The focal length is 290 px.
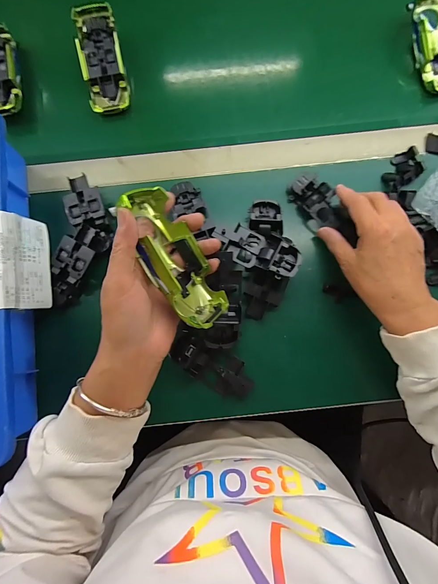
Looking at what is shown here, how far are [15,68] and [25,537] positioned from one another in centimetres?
53.9

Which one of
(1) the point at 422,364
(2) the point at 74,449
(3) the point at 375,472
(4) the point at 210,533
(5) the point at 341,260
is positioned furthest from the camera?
(3) the point at 375,472

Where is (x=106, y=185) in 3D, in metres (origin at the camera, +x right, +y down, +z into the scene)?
(-0.147, -0.140, 0.377)

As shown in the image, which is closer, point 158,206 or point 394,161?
point 158,206

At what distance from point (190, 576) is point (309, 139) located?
1.479ft

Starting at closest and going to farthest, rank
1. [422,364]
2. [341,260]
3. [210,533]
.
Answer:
[210,533] → [422,364] → [341,260]

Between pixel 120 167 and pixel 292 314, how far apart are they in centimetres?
29.6

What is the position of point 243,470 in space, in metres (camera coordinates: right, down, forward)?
(0.027, 0.190, 0.316)

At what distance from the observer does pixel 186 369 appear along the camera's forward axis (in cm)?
32.3

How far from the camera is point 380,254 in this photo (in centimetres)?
28.1

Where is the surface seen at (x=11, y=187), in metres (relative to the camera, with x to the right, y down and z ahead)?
(-0.234, -0.119, 0.326)

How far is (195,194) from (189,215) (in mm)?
114

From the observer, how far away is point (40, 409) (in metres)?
0.335

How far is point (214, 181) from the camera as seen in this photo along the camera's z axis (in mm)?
375

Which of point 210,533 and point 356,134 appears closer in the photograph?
point 210,533

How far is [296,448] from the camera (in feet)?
1.259

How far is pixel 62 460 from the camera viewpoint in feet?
0.781

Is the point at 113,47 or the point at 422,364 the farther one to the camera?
the point at 113,47

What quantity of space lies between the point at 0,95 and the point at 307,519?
1.952ft

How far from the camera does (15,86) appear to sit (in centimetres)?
38.8

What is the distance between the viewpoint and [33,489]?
0.790 ft

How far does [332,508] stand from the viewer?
0.247 m

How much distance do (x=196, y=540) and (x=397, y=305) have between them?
256 millimetres
